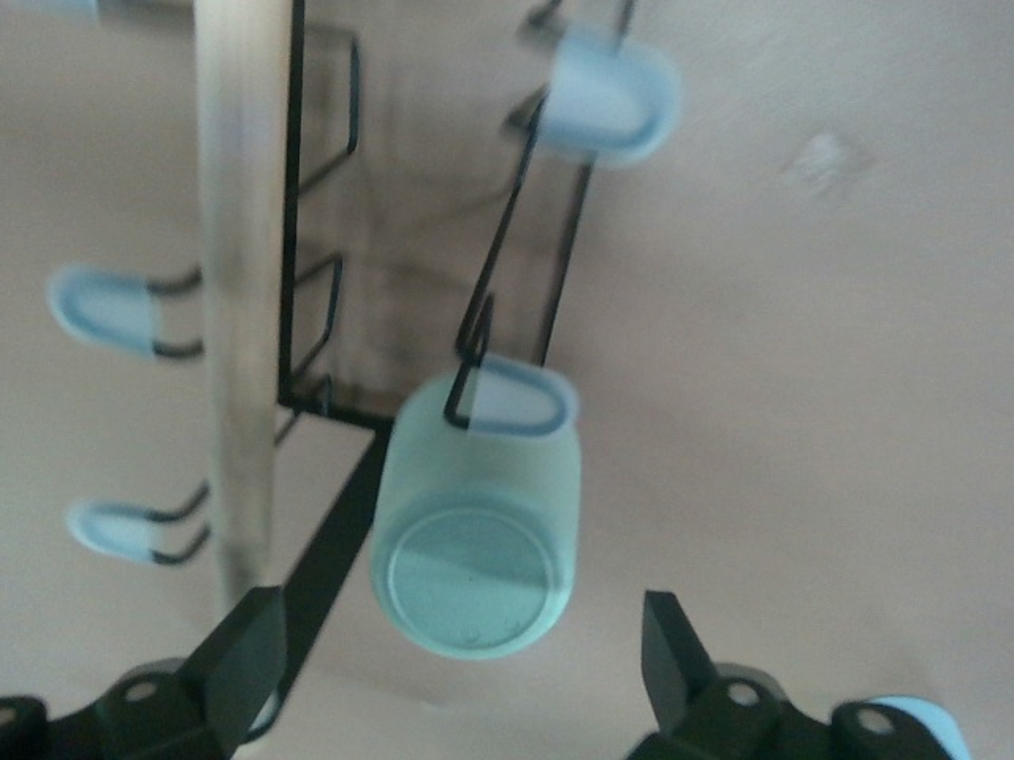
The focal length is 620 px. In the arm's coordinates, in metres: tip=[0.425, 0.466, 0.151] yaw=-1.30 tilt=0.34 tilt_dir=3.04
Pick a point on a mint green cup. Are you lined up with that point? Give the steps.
Mint green cup: at (476, 531)
Where the gripper would land: (481, 557)
Gap right in the picture ≈ -0.002 m
Gap up in the picture ≈ 0.009 m
Picture right, in the arm's axes = (cos(yaw), sin(yaw)) = (cos(-1.30), sin(-1.30)) = (0.267, -0.964)
Picture up, in the arm's axes = (-sin(yaw), cos(yaw)) = (0.964, 0.267)
Move = gap right · picture right + gap up · picture up = -0.002 · (0.267, -0.964) + 0.009 · (0.964, 0.267) = (0.008, 0.004) m
New position = tip + move = (0.425, 0.466) + (0.008, 0.004) = (0.433, 0.470) m
Length of the move = √(0.008² + 0.004²) = 0.009 m
Lined up (within 0.02 m)? 0.009 < 0.02, so yes
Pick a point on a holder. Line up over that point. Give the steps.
Holder: at (317, 341)
Where the gripper would land: (481, 557)
Gap right in the picture ≈ -0.105 m
Gap up in the picture ≈ 0.013 m
Picture right, in the arm's axes = (cos(yaw), sin(yaw)) = (cos(-1.30), sin(-1.30)) = (0.267, -0.964)
Picture up, in the arm's axes = (-sin(yaw), cos(yaw)) = (0.964, 0.267)
Move = gap right · picture right + gap up · picture up = -0.105 · (0.267, -0.964) + 0.013 · (0.964, 0.267) = (-0.016, 0.105) m
New position = tip + move = (0.425, 0.466) + (-0.016, 0.105) = (0.409, 0.571) m
Length of the move = √((-0.016)² + 0.105²) = 0.106 m
Already lined up (within 0.02 m)? 0.106 ≥ 0.02, so no
